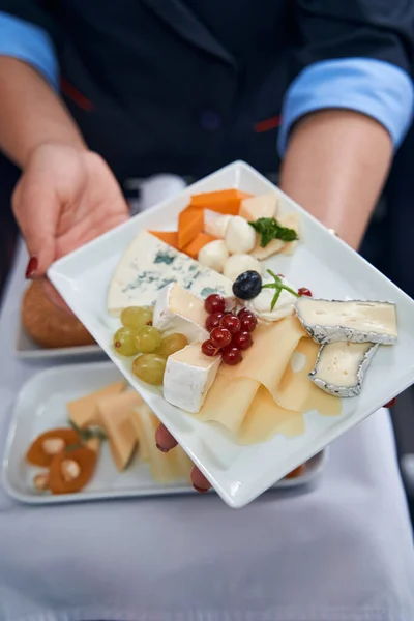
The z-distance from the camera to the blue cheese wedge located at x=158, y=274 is 59.3 cm.
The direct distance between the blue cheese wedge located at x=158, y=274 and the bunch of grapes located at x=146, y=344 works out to 7.0 cm.
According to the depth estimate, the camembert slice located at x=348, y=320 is 53.7 cm from the camera.
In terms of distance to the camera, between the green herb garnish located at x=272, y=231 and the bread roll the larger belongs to the bread roll.
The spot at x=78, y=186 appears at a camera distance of 68.5 cm.
